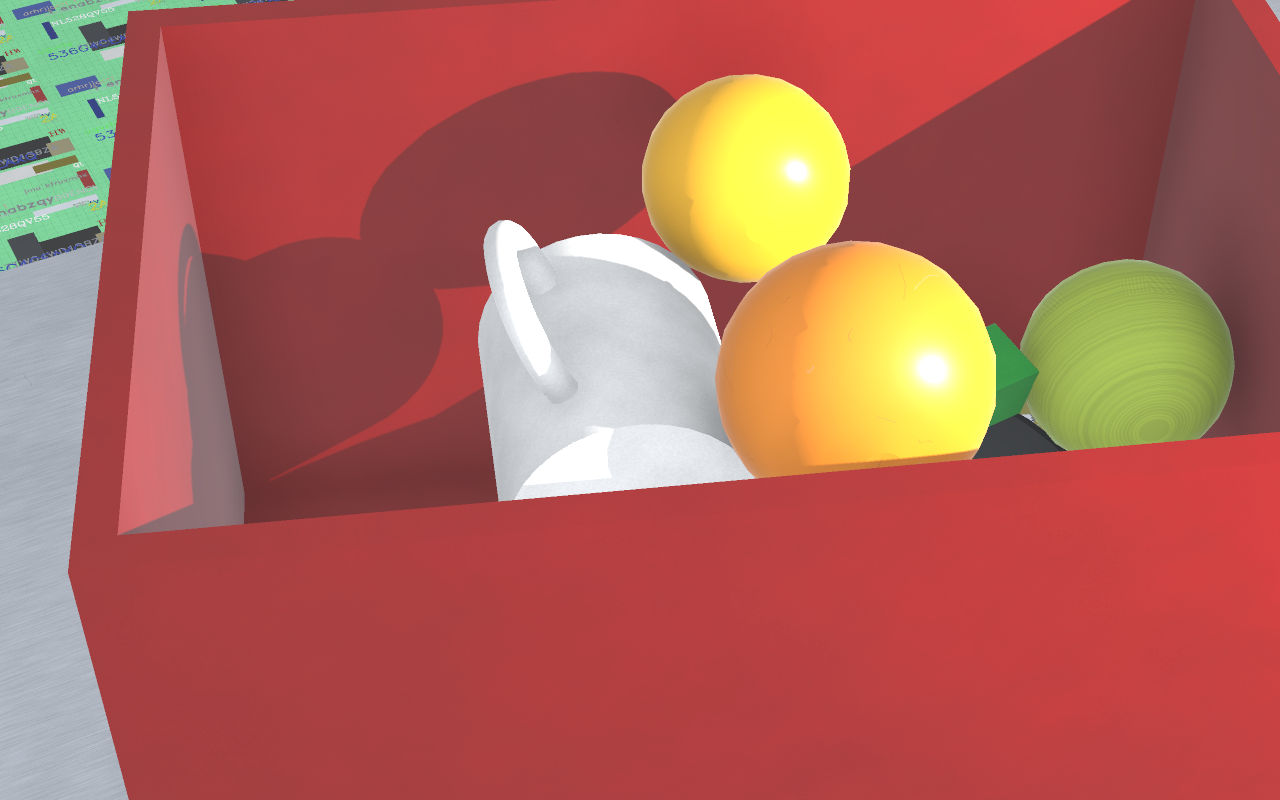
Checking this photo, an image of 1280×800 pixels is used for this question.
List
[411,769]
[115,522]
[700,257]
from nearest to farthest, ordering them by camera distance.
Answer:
[115,522]
[411,769]
[700,257]

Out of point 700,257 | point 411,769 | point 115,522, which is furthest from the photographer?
point 700,257

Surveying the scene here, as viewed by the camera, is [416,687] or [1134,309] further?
[1134,309]

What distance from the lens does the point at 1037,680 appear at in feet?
1.914

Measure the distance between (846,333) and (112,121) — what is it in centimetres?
217.8

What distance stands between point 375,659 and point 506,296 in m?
0.124

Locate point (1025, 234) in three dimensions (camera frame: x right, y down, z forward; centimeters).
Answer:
(14.7, -6.3, 79.9)

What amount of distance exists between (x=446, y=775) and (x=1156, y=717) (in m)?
0.204

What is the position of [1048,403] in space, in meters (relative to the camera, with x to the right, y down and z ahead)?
(0.140, 0.001, 0.715)

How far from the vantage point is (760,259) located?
0.677 metres

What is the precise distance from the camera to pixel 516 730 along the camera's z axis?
1.869 ft

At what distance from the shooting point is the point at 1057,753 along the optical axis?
60.7 cm

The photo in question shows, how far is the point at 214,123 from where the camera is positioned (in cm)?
72.1

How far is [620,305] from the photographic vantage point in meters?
0.652

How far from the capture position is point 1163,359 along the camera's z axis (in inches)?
27.34

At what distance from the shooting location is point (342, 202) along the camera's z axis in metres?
0.750

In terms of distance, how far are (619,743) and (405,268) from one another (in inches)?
10.03

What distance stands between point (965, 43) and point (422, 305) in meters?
0.222

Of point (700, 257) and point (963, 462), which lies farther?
point (700, 257)

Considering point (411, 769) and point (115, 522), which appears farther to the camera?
point (411, 769)

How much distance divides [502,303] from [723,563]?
0.121 m

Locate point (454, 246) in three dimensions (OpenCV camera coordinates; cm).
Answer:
(-6.8, -5.6, 76.9)

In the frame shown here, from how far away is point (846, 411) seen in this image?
56.7 cm
